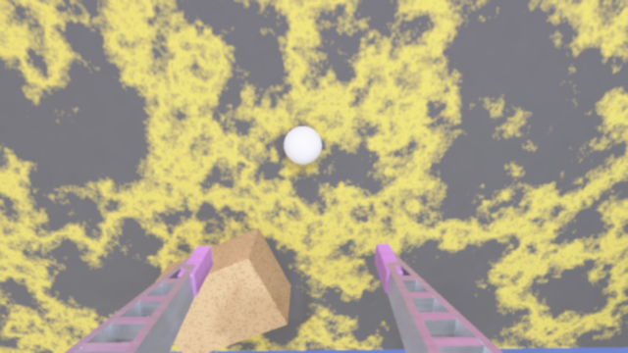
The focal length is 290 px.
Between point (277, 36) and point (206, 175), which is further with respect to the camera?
point (206, 175)

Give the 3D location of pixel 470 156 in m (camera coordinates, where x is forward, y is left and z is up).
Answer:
(0.471, -0.258, 0.033)

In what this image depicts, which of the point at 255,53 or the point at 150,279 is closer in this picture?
the point at 255,53

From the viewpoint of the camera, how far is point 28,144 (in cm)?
45.0

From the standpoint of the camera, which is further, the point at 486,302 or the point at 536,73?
the point at 486,302

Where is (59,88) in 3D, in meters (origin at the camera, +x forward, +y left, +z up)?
(0.424, 0.378, 0.130)

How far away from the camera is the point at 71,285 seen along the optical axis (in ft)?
1.763

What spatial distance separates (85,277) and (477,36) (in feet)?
2.552

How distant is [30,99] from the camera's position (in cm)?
42.8

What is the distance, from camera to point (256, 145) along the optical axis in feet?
1.503

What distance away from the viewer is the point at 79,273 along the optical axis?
52.9 centimetres

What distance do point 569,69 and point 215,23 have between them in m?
0.527

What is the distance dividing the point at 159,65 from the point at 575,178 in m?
0.697

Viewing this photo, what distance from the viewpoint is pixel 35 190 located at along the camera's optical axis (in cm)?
47.5

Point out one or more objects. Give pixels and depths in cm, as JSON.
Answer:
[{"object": "ball", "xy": [302, 145], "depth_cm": 40.3}, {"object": "box", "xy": [235, 296], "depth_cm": 44.0}]

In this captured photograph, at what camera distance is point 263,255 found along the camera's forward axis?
0.478 metres

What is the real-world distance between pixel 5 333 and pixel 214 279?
0.514m

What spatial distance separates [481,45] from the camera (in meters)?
0.417
